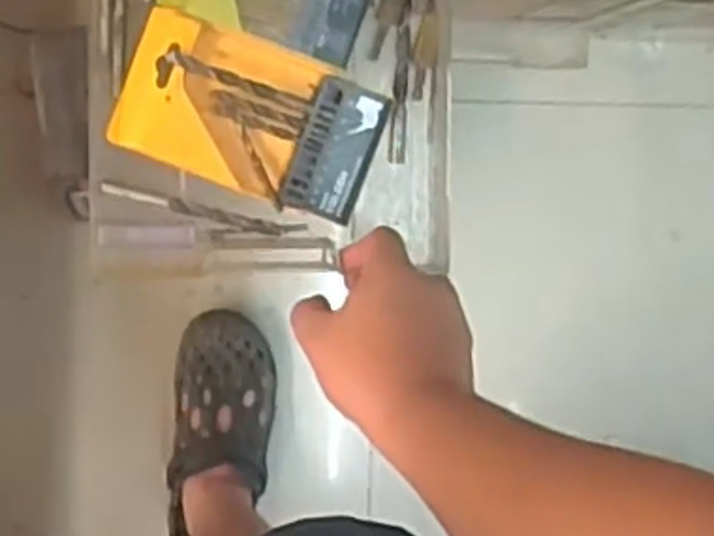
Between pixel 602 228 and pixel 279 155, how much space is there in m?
0.800

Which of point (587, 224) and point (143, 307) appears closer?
point (143, 307)

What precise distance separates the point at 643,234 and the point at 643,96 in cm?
17.7

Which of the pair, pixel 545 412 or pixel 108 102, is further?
pixel 545 412

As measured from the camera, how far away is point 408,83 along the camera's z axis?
70.4 centimetres

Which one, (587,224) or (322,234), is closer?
(322,234)

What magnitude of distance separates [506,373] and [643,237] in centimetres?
24.9

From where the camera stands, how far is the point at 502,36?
3.884 ft

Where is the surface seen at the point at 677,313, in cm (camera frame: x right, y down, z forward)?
(40.5, 5.5, 140.6)

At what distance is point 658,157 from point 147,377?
2.290 feet

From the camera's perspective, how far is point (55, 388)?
4.182 feet

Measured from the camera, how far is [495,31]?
118.2cm

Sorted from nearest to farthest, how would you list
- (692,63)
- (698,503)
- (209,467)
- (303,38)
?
(698,503) → (303,38) → (209,467) → (692,63)

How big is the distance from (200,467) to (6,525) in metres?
0.266

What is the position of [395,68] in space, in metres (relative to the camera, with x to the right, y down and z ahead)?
(0.026, -0.133, 0.702)

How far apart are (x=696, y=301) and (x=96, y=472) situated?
30.78 inches

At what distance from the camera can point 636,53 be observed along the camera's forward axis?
4.381ft

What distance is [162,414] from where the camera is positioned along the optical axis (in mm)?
1280

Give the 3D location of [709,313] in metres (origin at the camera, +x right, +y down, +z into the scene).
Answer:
(0.439, 0.054, 1.389)

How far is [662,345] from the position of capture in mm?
1414

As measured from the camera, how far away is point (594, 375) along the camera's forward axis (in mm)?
1435

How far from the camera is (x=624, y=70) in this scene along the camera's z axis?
134.7 centimetres

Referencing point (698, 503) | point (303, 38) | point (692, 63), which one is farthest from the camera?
point (692, 63)
